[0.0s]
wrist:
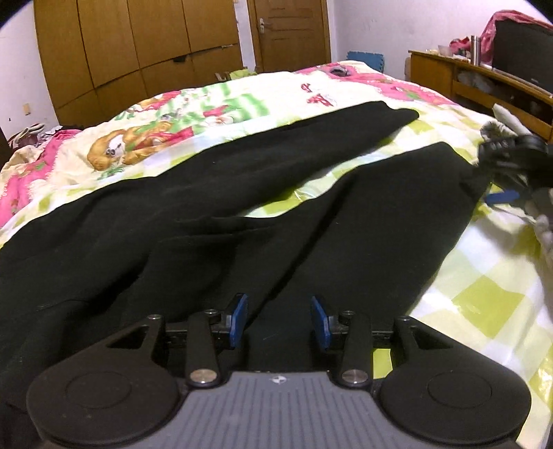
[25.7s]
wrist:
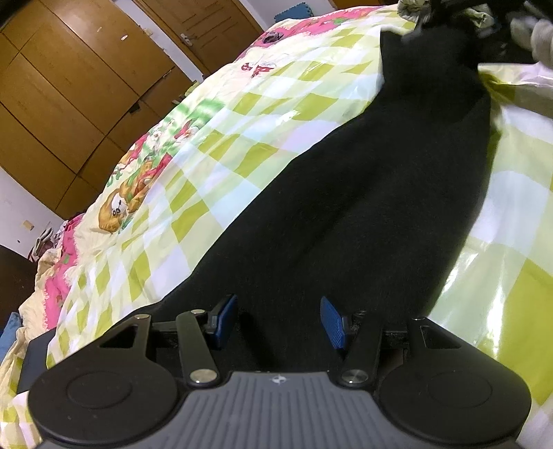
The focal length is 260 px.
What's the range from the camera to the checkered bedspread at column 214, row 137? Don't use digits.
forty-six centimetres
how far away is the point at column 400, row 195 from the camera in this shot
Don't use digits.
sixteen centimetres
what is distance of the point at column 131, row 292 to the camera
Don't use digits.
thirty centimetres
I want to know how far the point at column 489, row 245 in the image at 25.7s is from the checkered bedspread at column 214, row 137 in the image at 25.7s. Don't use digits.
forty-seven centimetres
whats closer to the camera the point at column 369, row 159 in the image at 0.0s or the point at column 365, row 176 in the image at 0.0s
the point at column 365, row 176 in the image at 0.0s
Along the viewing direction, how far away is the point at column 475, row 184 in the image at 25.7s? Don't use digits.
thirteen centimetres
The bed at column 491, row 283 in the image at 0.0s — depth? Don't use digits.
seventeen centimetres
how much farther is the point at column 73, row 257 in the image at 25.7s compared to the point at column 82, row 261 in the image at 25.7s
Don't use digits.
thirteen centimetres
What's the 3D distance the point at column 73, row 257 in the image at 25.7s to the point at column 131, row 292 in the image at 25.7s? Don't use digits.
seventy-three centimetres
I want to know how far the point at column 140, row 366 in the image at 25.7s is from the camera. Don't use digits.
six centimetres
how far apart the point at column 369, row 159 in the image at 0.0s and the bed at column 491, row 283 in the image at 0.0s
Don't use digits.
twenty-four centimetres
